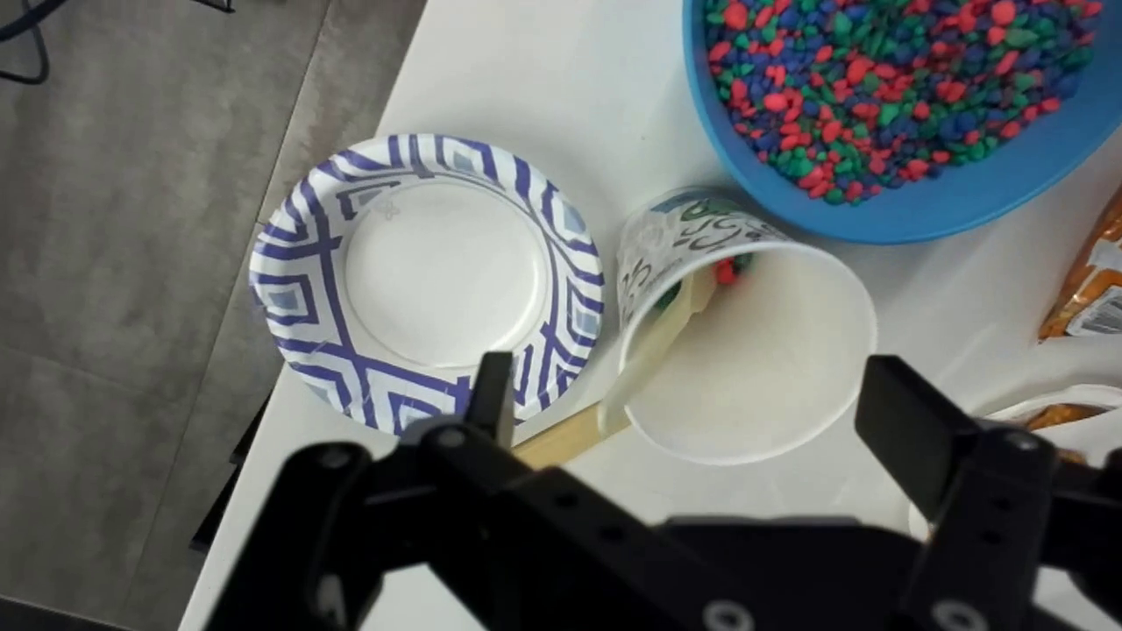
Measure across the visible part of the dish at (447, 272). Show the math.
True span: about 15.0 cm
Edge pixels: (257, 300), (599, 261)
Apparent span = sqrt((599 - 257)^2 + (300 - 261)^2) = 344 px
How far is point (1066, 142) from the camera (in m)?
0.245
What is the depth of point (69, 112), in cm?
111.0
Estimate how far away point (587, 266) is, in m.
0.283
